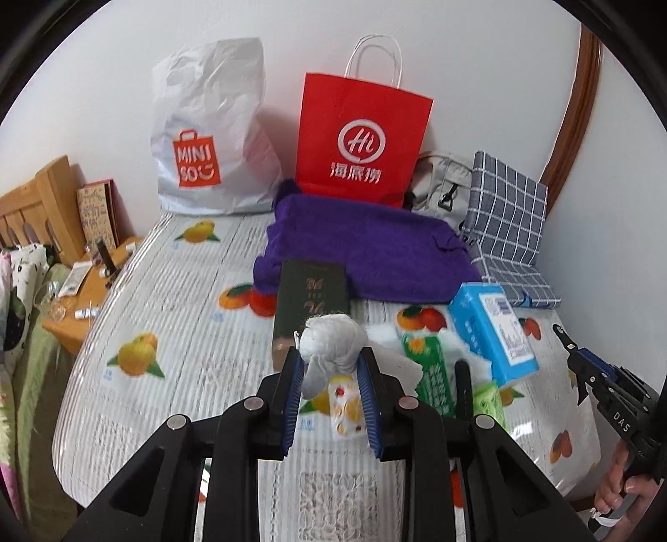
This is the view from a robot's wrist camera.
Identify the one closer to the camera: the white cloth wad @ x=330, y=347 or pixel x=323, y=86. Reply in plain English. Between the white cloth wad @ x=330, y=347 and pixel x=323, y=86, the one closer to the camera is the white cloth wad @ x=330, y=347.
From the camera, how far is pixel x=520, y=249? Reply in plain English. The picture puts pixel x=520, y=249 at a depth of 481 mm.
Which object lies further away from the lens, pixel x=315, y=211 or pixel x=370, y=460? Reply in plain English. As for pixel x=315, y=211 and pixel x=370, y=460, the farther away is pixel x=315, y=211.
Is pixel x=353, y=123 less than 700 mm away from where the picture was taken? Write 1 for yes and 0 for no. 1
What's the camera's distance to pixel x=241, y=354? Reply in plain English. The camera depth at pixel x=241, y=354 is 279 mm.
How far away from the viewer does pixel x=138, y=375 sit? Reply in plain English. The distance from the camera to pixel x=138, y=375 is 229 mm.
Judging from the image, how far is pixel x=315, y=211 from the white cloth wad @ x=330, y=347? Reply in plain English. The actual distance between pixel x=315, y=211 and the white cloth wad @ x=330, y=347 is close to 387 mm.
